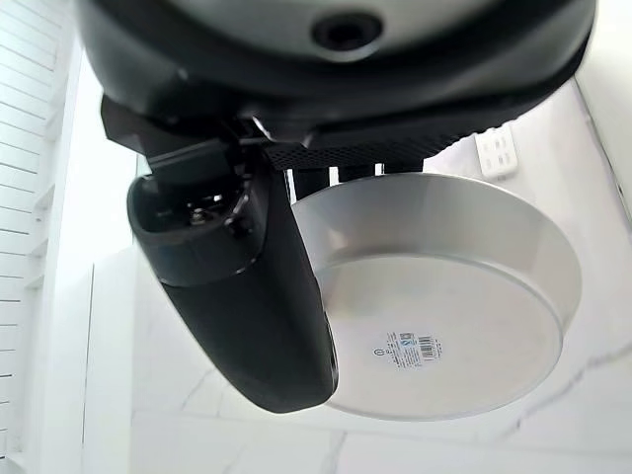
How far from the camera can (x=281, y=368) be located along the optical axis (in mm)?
78

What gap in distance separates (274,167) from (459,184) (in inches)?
2.93

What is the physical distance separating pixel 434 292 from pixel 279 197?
9.1 cm

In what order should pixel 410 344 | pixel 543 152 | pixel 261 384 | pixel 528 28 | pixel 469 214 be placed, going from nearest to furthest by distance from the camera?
pixel 528 28
pixel 261 384
pixel 469 214
pixel 410 344
pixel 543 152

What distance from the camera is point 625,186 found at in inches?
19.47

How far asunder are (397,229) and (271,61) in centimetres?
8.2

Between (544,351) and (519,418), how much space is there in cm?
60.1

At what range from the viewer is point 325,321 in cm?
9.2

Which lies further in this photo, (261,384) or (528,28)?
(261,384)

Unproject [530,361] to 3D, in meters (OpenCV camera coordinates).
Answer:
(0.105, 0.056, 0.145)

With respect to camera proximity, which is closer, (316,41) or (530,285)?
(316,41)

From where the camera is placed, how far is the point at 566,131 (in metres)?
0.61

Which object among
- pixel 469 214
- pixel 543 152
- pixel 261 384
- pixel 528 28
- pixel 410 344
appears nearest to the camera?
pixel 528 28

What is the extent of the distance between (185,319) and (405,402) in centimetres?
18.7

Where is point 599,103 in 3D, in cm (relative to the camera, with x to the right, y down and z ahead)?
(49.1, -24.9, 50.6)

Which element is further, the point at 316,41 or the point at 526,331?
the point at 526,331

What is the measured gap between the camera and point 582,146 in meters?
0.60

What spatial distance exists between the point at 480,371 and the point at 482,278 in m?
0.07

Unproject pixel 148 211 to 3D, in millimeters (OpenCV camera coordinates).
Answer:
(-35, -7, 61)

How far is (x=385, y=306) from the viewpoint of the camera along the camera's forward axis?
0.14 metres

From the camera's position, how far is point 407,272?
121 millimetres

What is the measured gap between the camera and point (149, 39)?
46 millimetres

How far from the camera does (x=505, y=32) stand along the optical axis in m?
0.04
